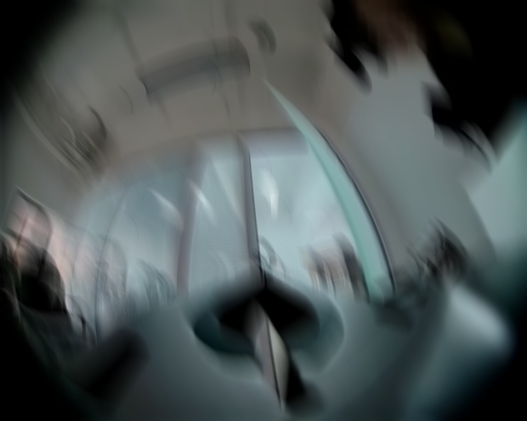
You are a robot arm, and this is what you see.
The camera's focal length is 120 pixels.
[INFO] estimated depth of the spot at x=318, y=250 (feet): 12.7
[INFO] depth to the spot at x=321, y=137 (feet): 4.0
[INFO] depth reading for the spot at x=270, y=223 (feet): 14.3
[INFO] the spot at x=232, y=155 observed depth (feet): 3.5
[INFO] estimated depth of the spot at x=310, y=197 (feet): 9.8
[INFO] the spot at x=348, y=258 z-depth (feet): 5.4
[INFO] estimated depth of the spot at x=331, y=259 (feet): 11.9
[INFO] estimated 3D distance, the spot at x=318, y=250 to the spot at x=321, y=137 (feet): 11.9
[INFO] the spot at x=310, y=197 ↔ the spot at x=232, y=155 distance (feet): 7.9
